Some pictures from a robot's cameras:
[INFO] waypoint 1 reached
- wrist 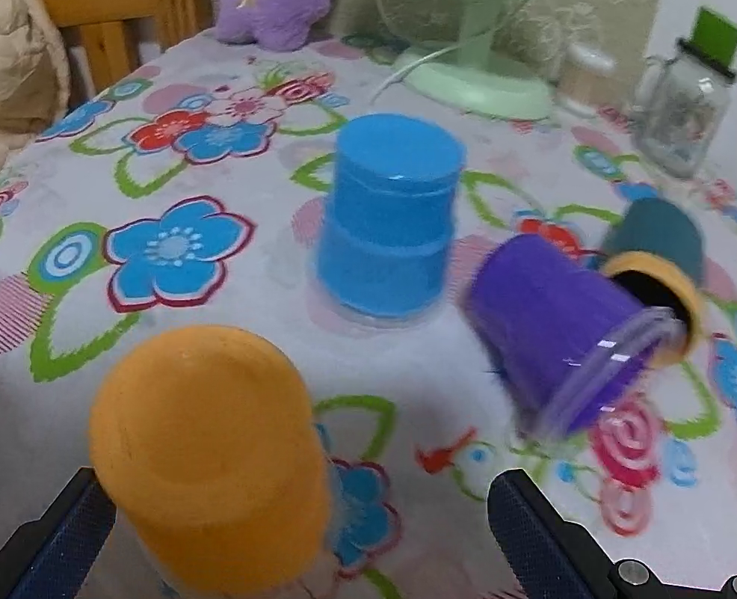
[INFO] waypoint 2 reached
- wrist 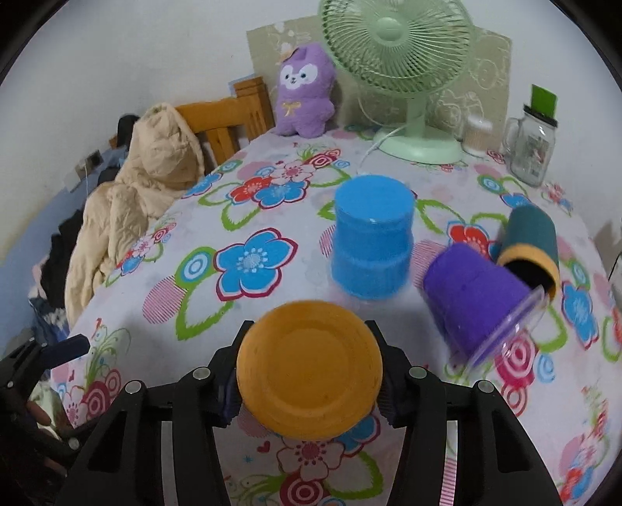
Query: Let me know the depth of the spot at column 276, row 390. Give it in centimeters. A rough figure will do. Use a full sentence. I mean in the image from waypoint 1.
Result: The spot at column 276, row 390 sits 10 centimetres from the camera.
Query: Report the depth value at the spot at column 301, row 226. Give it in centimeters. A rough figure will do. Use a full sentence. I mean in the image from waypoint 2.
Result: The spot at column 301, row 226 is at a depth of 26 centimetres.
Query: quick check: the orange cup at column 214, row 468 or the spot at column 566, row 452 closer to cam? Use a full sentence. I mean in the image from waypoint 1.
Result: Of the orange cup at column 214, row 468 and the spot at column 566, row 452, the shallower in depth is the orange cup at column 214, row 468.
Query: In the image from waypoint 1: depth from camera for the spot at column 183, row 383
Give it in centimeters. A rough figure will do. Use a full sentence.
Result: The distance between the lens and the spot at column 183, row 383 is 10 centimetres.
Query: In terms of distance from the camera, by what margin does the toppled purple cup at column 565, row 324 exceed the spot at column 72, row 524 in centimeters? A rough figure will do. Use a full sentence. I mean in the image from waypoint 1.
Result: How much farther the toppled purple cup at column 565, row 324 is than the spot at column 72, row 524 from the camera: 8 centimetres.
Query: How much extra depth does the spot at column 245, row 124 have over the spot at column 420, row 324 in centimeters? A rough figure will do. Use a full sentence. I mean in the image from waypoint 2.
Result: Along the optical axis, the spot at column 245, row 124 is offset behind the spot at column 420, row 324 by 37 centimetres.
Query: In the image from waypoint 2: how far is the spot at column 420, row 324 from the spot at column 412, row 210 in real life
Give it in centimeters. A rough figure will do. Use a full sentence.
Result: The straight-line distance between the spot at column 412, row 210 and the spot at column 420, row 324 is 9 centimetres.
